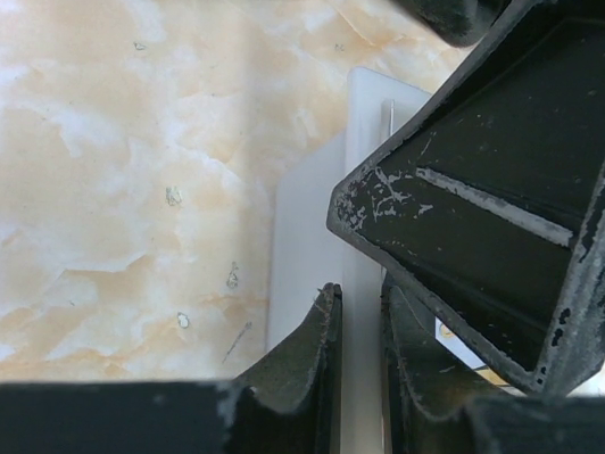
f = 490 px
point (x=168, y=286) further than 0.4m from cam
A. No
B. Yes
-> A.
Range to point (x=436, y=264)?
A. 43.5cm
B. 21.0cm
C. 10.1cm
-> C.
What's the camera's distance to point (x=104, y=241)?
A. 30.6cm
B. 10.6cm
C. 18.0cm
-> C.
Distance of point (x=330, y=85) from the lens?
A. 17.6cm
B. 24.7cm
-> B.
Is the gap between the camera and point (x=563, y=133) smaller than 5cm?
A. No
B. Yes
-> A.
